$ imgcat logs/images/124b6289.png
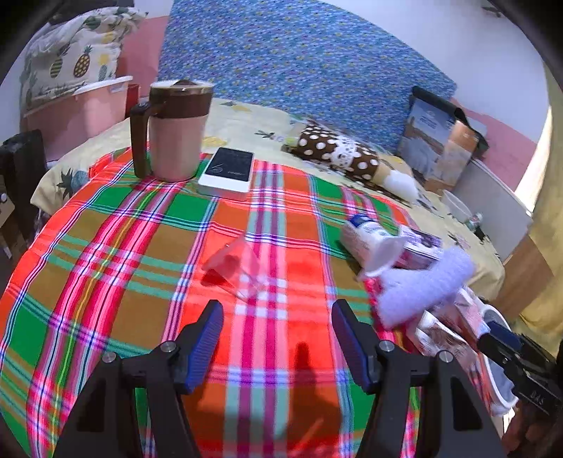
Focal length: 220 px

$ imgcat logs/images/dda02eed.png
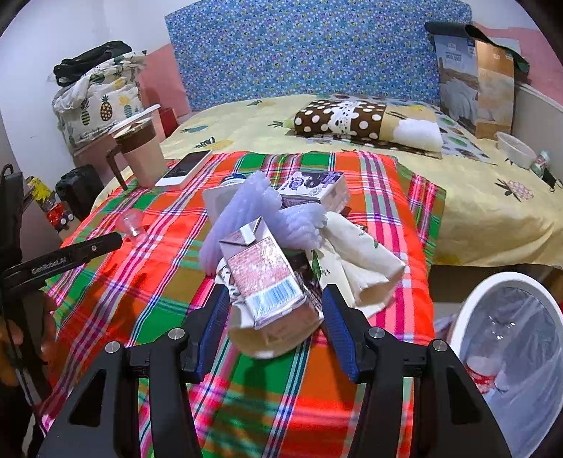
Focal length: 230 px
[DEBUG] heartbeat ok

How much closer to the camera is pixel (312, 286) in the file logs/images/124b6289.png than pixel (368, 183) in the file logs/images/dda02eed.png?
9.0 cm.
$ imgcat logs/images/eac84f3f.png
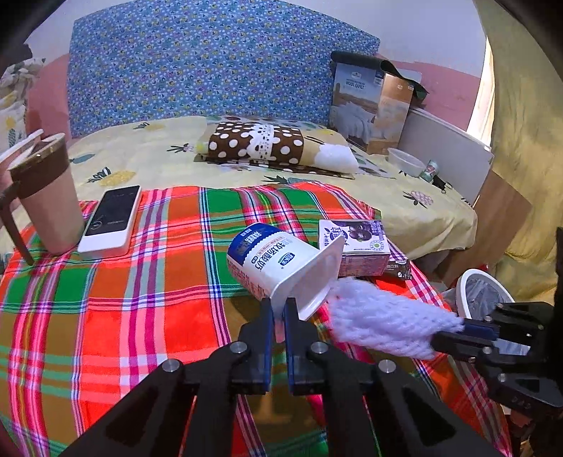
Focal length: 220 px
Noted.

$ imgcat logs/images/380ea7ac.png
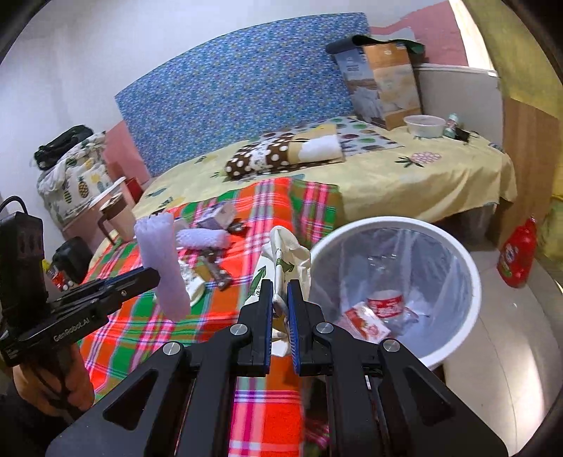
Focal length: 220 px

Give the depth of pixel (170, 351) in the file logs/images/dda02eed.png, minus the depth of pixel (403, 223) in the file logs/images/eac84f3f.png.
-51.3 cm.
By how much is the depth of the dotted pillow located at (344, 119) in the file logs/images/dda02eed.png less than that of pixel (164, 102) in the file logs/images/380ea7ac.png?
59.4 cm.
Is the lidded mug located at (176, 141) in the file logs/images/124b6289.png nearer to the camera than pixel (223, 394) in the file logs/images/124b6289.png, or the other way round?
Pixel (223, 394) in the file logs/images/124b6289.png.
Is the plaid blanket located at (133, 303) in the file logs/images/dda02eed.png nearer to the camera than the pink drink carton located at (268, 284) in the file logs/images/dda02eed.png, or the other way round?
The pink drink carton.
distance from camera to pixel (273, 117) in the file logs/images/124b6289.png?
96.6 cm.
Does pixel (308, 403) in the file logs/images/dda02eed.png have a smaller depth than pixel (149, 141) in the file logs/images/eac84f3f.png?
Yes.
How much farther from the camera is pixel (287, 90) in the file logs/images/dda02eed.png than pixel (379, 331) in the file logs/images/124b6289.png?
97.0 cm.
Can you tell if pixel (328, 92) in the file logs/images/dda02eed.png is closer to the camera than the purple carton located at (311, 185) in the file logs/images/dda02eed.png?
No.
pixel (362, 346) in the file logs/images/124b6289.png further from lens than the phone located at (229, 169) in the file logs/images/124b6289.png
No.
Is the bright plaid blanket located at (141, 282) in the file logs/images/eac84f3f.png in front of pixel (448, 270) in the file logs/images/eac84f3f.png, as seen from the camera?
Yes.
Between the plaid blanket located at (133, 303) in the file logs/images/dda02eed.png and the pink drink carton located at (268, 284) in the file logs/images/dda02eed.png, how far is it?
17.8 cm.
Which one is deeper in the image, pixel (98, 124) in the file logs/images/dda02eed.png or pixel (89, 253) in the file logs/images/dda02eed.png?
Pixel (98, 124) in the file logs/images/dda02eed.png.
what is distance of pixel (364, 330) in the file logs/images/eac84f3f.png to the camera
11.0 cm.
